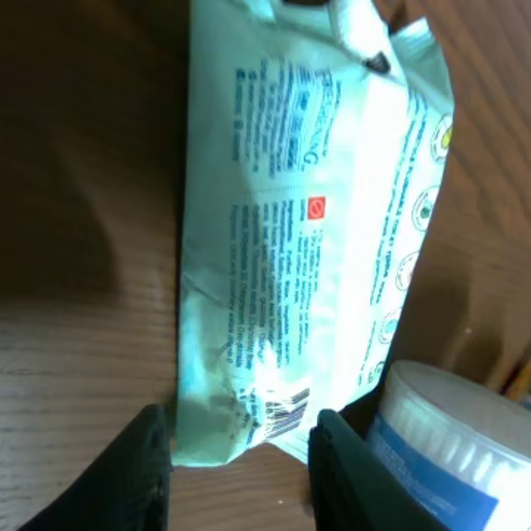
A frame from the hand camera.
[INFO] the green packet at (320, 103) fingertip range: 2.8 in
